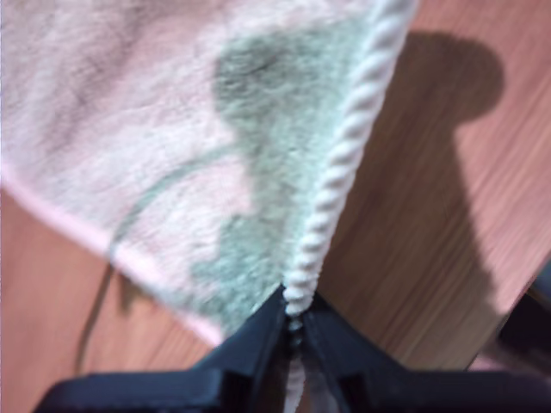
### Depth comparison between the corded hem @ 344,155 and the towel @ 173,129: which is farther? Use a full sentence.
Comparing how far the corded hem @ 344,155 and the towel @ 173,129 are from the camera, the farther is the towel.

